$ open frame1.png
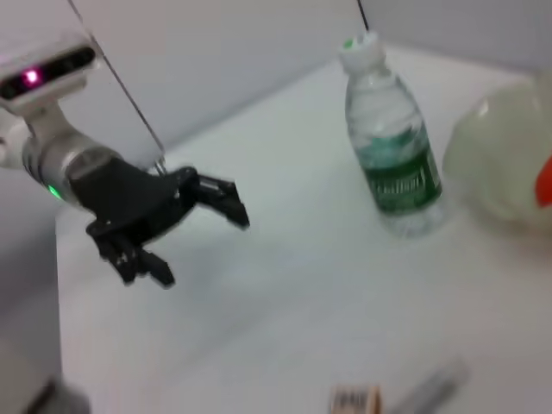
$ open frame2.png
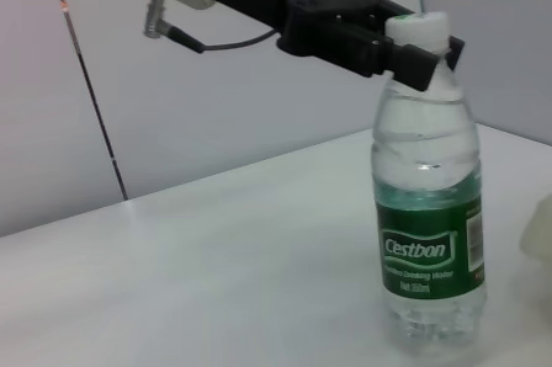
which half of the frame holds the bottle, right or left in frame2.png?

right

